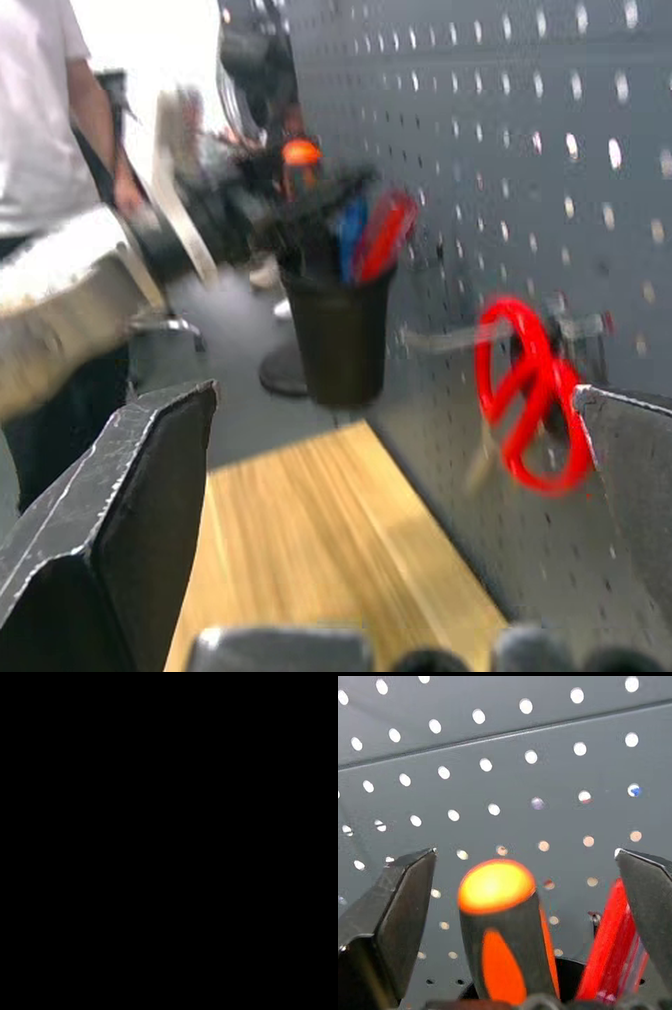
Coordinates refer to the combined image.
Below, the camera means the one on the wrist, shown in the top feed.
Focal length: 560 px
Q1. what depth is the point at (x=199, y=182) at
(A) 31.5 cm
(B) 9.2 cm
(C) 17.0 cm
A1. (A) 31.5 cm

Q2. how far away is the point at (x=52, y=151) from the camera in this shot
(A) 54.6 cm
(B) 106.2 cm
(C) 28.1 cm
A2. (B) 106.2 cm

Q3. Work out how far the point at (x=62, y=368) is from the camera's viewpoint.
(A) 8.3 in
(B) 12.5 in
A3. (B) 12.5 in

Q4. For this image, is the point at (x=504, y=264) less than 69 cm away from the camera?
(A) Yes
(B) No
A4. (A) Yes

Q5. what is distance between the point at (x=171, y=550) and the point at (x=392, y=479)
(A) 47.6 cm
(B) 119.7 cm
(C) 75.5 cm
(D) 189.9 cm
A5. (A) 47.6 cm

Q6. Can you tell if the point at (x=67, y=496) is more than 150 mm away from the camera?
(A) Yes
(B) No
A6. (B) No

